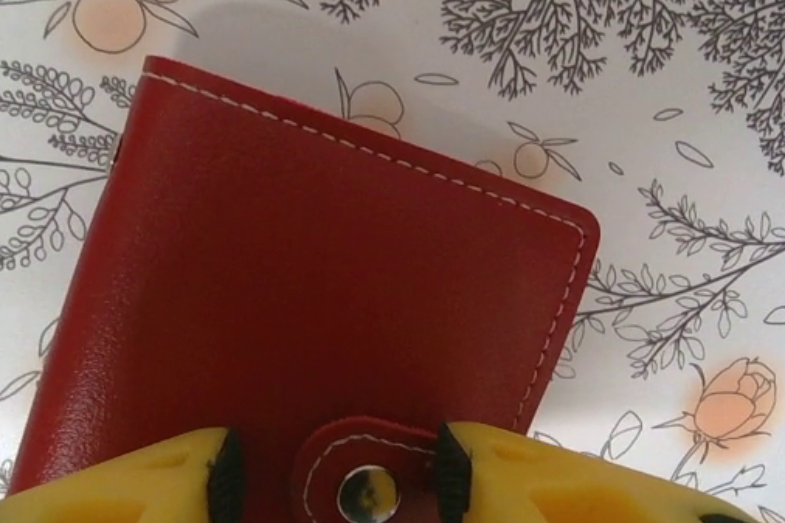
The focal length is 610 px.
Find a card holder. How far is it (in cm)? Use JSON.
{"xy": [312, 315], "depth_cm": 9.3}
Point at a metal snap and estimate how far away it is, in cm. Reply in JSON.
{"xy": [366, 495], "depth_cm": 9.4}
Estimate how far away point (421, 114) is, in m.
0.108
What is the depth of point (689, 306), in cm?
11.9
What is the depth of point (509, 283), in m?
0.097
